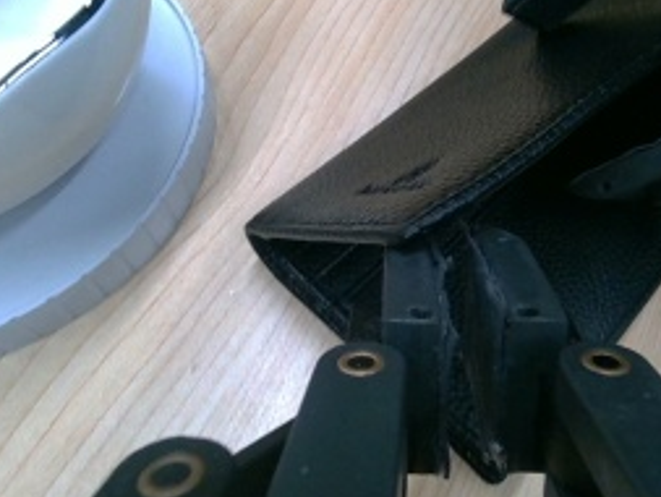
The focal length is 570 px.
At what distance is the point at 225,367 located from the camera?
0.17 m

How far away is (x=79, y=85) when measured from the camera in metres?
0.13

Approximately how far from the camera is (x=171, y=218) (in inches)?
7.15

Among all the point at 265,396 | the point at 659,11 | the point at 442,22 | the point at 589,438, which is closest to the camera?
the point at 589,438

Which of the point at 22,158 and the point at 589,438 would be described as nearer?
the point at 589,438

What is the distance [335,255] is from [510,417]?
9.6 centimetres

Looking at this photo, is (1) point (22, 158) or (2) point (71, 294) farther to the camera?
(2) point (71, 294)

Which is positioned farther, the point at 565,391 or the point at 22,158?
the point at 22,158

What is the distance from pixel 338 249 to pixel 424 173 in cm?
5.6

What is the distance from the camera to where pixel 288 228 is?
0.476 feet

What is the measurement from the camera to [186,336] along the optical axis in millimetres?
170

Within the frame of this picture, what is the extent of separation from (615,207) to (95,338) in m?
0.16

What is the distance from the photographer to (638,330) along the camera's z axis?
16.3 centimetres

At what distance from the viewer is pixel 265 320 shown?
171 millimetres

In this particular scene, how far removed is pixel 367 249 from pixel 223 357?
0.168 ft

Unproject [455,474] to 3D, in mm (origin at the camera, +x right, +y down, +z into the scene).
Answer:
(34, 60, 149)

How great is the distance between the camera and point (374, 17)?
22.5cm

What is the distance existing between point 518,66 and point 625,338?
0.09 m

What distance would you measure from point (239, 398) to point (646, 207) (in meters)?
0.14

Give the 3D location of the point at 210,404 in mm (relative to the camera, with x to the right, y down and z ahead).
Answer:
(-33, 43, 161)

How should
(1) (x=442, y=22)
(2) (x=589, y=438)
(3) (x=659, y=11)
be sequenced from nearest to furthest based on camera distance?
(2) (x=589, y=438), (3) (x=659, y=11), (1) (x=442, y=22)

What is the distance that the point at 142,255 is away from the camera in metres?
0.18

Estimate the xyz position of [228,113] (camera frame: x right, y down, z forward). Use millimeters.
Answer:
(-36, -48, 206)
